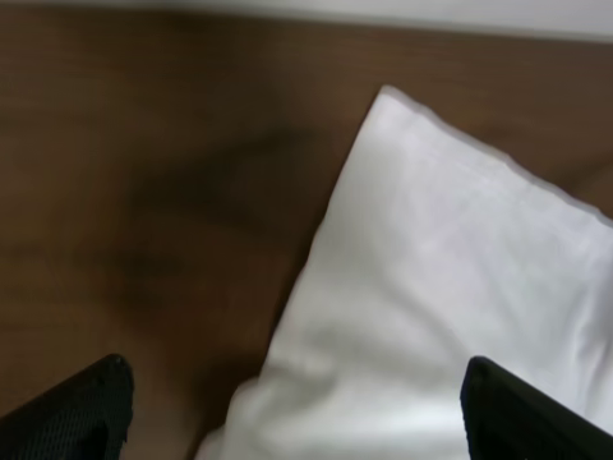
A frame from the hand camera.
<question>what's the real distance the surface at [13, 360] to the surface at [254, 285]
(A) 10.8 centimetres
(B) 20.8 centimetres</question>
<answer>(A)</answer>
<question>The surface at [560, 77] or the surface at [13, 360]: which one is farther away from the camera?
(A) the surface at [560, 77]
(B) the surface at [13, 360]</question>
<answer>(A)</answer>
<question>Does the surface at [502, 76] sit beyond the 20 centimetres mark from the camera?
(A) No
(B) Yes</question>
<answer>(B)</answer>
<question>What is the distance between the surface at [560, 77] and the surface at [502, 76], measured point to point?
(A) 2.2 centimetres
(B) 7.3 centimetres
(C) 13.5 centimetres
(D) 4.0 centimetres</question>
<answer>(D)</answer>
